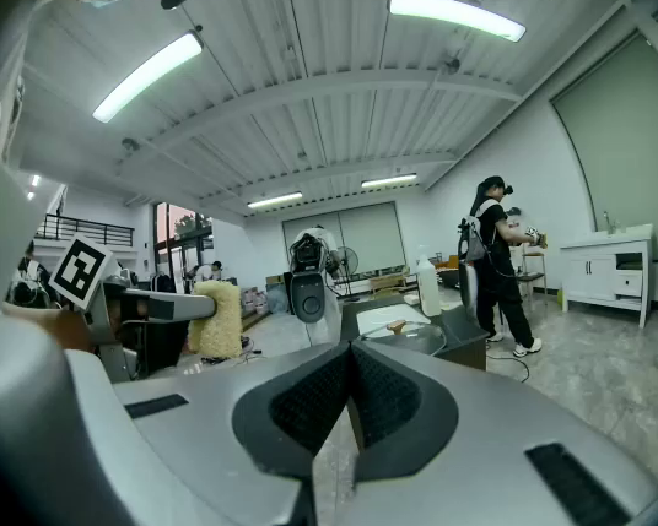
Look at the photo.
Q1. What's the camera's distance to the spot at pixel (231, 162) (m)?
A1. Its depth is about 2.787m.

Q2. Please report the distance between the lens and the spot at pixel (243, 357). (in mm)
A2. Around 2463mm.

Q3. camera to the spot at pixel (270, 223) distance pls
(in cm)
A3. About 534.3cm.

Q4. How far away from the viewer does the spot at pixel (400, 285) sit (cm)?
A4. The depth is 474.8cm.

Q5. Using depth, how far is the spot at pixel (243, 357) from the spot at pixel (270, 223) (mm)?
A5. Looks like 3850mm.

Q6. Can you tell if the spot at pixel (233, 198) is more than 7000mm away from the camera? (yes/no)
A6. No.

